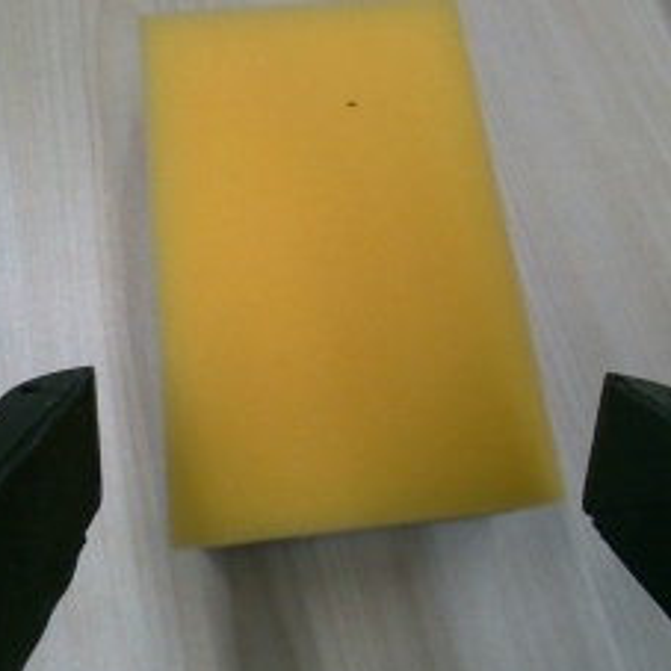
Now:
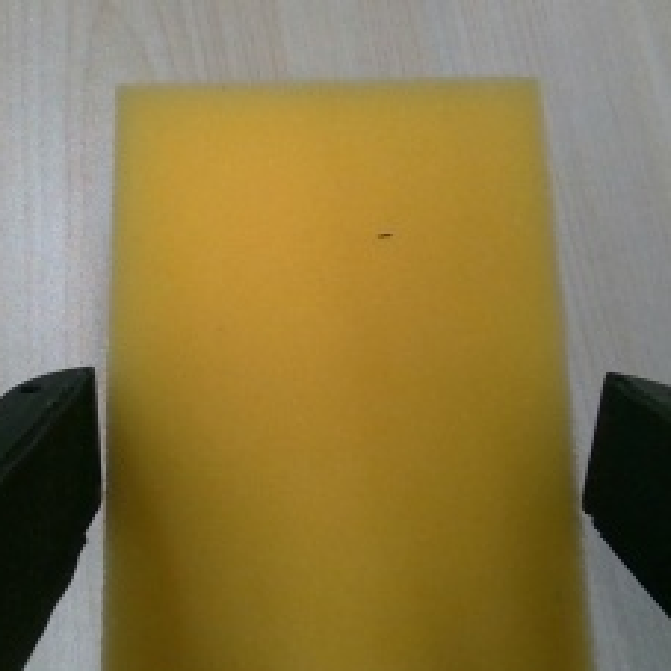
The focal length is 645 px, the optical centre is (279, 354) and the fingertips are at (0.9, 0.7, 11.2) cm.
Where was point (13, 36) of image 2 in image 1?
[35, 15]
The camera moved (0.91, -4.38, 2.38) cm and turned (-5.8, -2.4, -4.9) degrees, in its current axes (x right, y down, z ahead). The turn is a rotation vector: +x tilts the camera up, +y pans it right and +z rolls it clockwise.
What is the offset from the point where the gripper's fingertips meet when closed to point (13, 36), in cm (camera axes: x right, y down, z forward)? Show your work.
In image 1: (35, 15)
Lens distortion: small
Without the rotation = (35, 15) rotated by (5.8, 2.4, 4.9) degrees = (85, -87)
Disparity in y = -87 - 36 = -123 px
Pixels from centre = -87 - 354 = -441 px
Depth = (focal length * move down - pixels from centre * move ahead) / disparity = (645 * (-4.38) - (-441) * 2.38) / (-123) = (-2825.1 - (-1049.58)) / (-123) = -1775.52 / (-123) = 14.4 cm
Right of the camera = (x - centre x) * depth / focal length = (13 - 279) * 14.4 / 645 = -5.9 cm
Down from the camera = (y - centre y) * depth / focal length = (36 - 354) * 14.4 / 645 = -7.1 cm
Offset = (right, down, depth) - fingertips = (-5.9, -7.1, 14.4) - (0.9, 0.7, 11.2) = (-6.8, -7.8, 3.2) cm
If I closed now, would that point be between the fingertips? no
